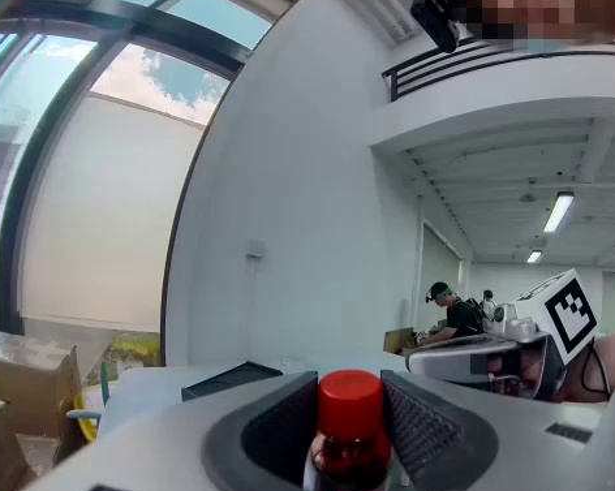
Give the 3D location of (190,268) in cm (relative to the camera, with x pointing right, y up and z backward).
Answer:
(-50.1, -8.7, -80.4)

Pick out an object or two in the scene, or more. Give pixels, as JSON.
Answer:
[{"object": "small bottle", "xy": [348, 474]}]

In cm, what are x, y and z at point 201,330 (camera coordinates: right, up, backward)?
(-48.9, -36.0, -80.1)

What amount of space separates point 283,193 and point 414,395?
3.753 ft

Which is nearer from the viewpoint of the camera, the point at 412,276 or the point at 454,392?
the point at 454,392

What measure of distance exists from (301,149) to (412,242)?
64.90 inches

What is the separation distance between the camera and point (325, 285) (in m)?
1.256

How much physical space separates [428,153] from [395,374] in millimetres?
2452

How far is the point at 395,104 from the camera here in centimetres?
154.5

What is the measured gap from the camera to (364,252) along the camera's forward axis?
1532mm

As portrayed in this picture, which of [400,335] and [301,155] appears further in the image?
[400,335]

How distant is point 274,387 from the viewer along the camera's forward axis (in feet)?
0.241

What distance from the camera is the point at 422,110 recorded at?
131.6 cm

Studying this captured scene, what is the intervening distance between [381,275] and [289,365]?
47.65 inches

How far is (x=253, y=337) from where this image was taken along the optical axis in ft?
3.072

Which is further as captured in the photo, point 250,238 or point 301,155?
point 301,155

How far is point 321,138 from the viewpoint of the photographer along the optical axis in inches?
52.51

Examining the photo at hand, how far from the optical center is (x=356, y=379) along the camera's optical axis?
8.3 centimetres
